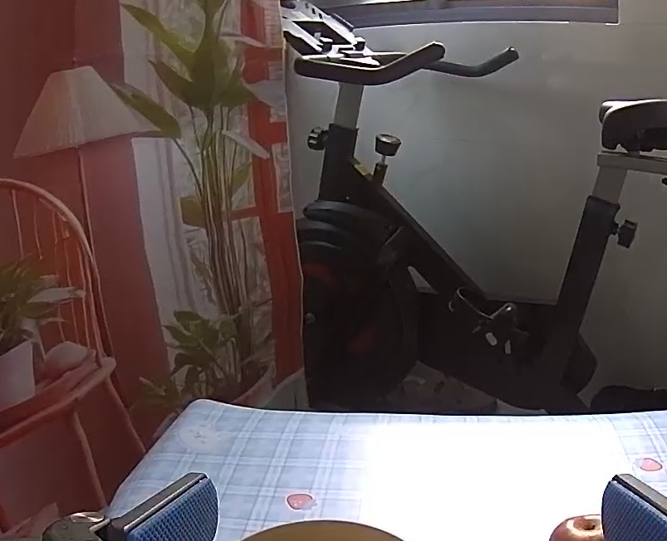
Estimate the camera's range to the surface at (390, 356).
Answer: About 139.2 centimetres.
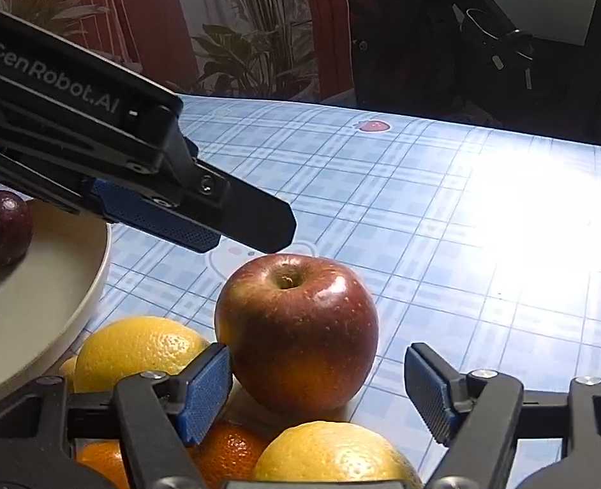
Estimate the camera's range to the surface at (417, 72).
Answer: About 108.2 centimetres.
